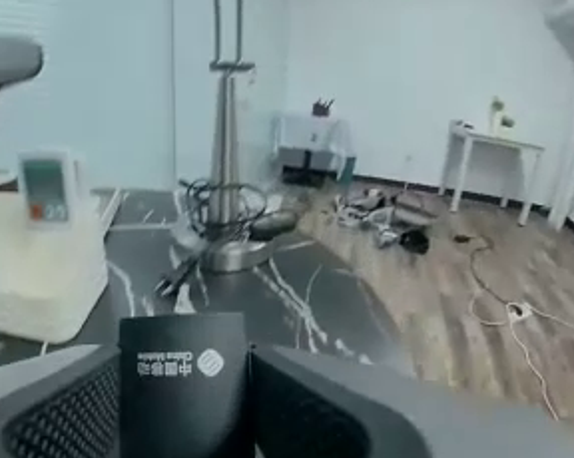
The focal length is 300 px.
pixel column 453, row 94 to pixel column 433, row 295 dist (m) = 2.32
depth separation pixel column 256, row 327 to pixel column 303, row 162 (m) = 3.06
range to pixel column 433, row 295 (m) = 1.71
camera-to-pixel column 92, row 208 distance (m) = 0.26
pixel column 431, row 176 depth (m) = 3.39
